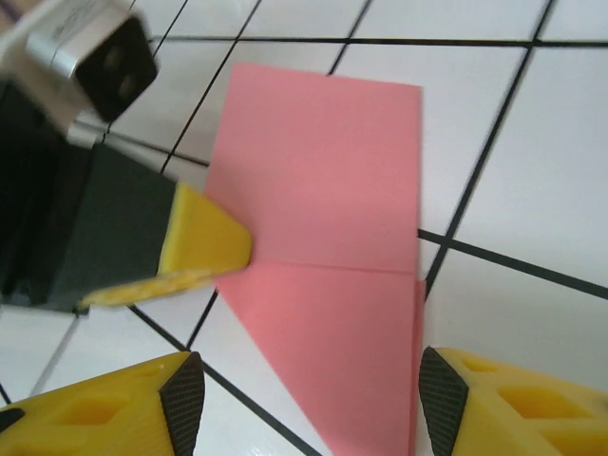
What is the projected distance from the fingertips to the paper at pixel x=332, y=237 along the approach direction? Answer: ~85 millimetres
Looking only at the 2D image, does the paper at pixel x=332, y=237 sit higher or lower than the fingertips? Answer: higher
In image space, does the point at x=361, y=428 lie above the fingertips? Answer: no
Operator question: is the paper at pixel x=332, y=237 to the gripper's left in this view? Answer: no
